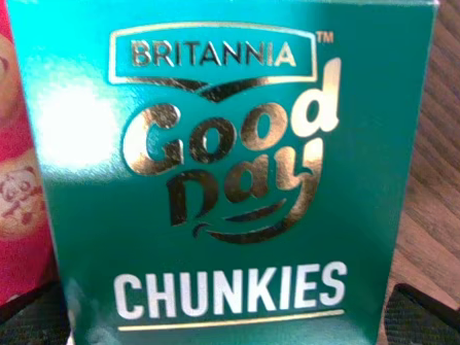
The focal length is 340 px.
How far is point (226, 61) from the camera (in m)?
0.063
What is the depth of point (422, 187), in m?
0.121
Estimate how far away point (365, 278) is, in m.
0.082
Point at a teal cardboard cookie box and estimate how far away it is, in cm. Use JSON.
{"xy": [222, 107], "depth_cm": 6.6}
